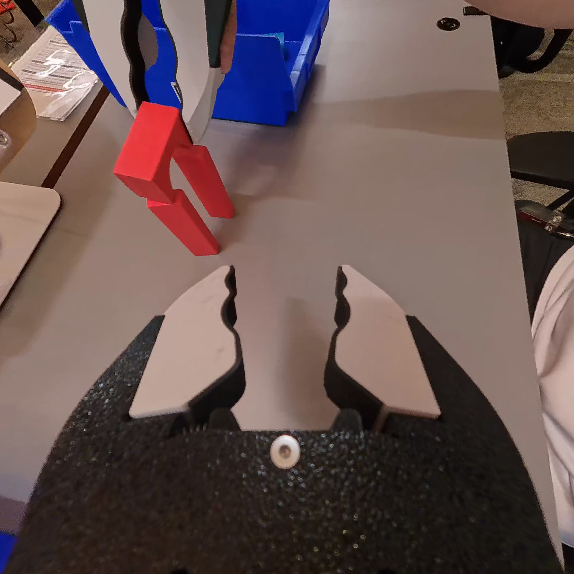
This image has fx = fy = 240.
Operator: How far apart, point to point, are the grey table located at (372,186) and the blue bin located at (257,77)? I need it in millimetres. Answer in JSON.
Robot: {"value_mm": 183}
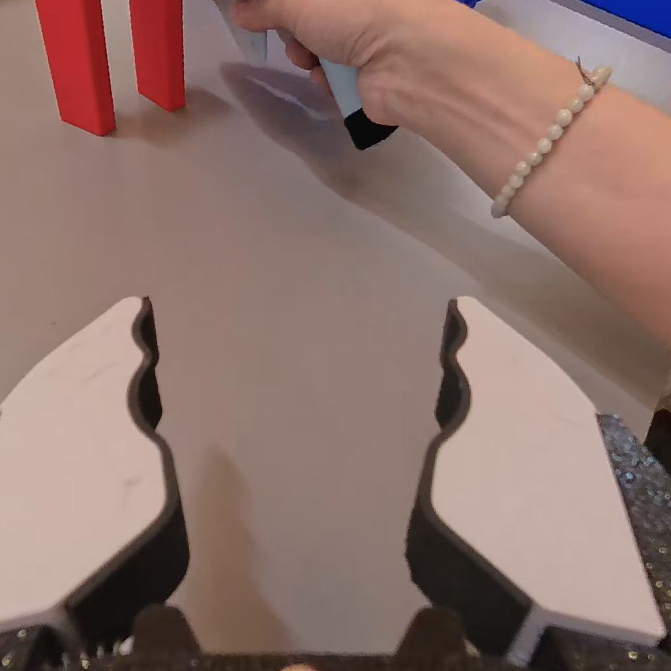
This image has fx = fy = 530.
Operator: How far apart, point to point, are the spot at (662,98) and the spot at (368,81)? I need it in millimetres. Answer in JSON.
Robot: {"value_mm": 374}
